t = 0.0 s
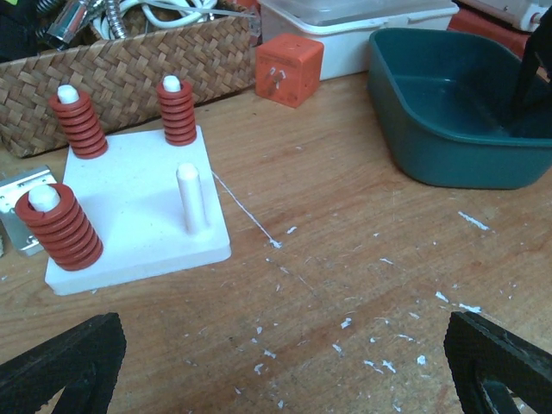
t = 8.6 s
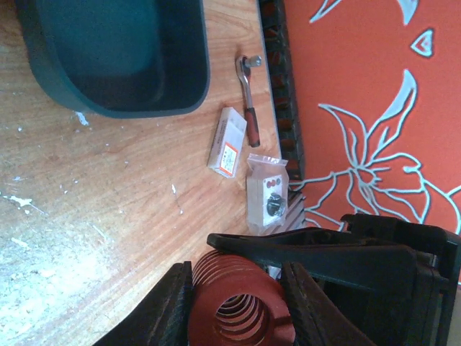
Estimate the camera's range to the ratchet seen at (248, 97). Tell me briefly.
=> Estimated at 18.6 inches.
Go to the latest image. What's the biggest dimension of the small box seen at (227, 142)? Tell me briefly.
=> It measures roughly 4.0 inches.
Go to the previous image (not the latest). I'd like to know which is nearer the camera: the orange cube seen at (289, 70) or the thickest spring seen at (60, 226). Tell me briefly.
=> It's the thickest spring.
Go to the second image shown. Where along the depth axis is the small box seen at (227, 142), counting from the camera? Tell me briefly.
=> 16.3 inches, roughly.
